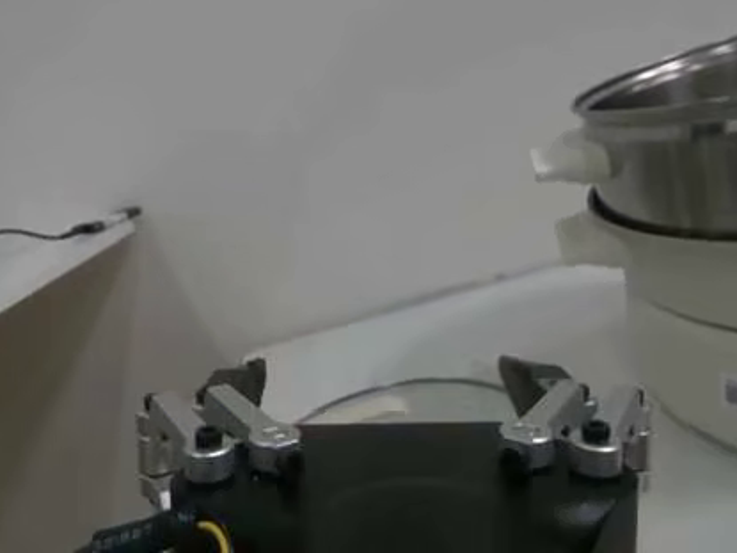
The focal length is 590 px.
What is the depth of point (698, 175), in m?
0.29
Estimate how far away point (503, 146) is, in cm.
68.6
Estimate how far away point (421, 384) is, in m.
0.54
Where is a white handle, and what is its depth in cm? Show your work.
Pixel: (570, 160)
Opposite edges: (531, 157), (608, 157)
Apparent span = 608 - 531 = 77 px
Actual span ≈ 5.0 cm
Depth = focal length * actual span / apparent span = 590 * 5.0 / 77 = 38.3 cm
